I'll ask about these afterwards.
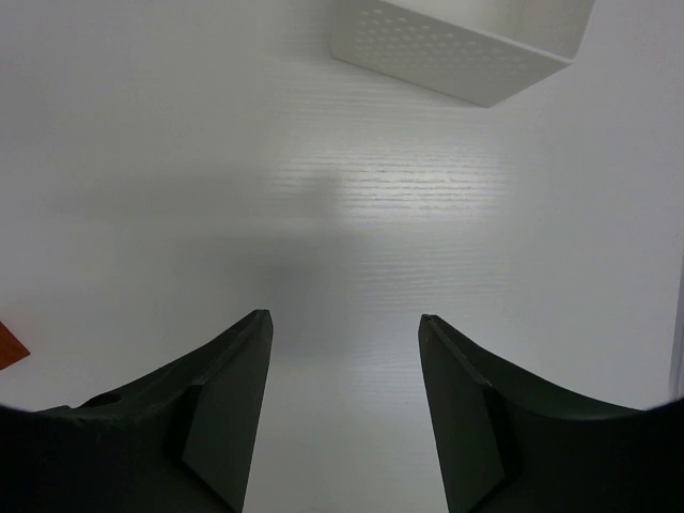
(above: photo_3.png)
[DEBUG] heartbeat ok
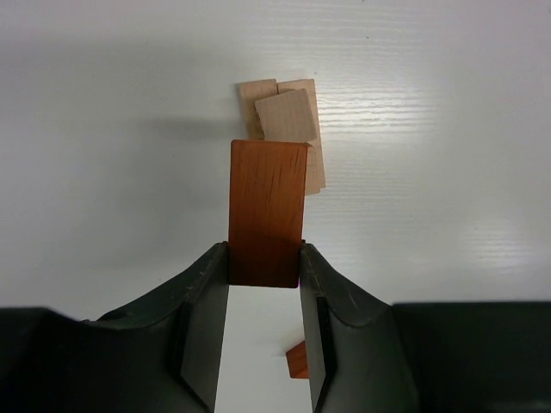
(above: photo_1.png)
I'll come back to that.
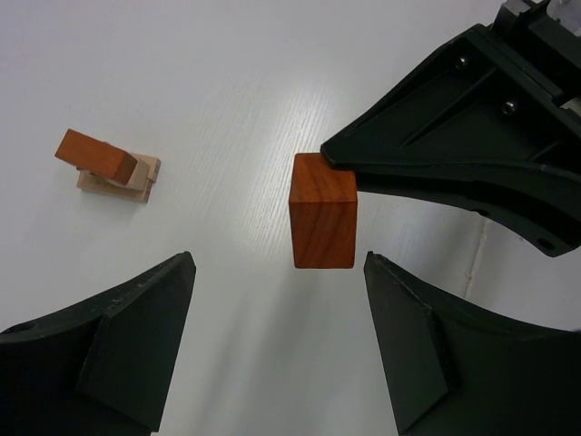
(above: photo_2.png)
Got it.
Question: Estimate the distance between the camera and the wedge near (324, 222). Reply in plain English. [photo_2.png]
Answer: From where the picture was taken, the wedge near (324, 222) is about 0.157 meters away.

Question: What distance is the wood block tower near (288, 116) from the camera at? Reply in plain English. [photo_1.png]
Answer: Judging by eye, the wood block tower near (288, 116) is 0.196 meters from the camera.

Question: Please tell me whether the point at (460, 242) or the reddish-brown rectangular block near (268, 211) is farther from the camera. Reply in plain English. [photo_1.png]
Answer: As for the point at (460, 242) and the reddish-brown rectangular block near (268, 211), the farther away is the point at (460, 242).

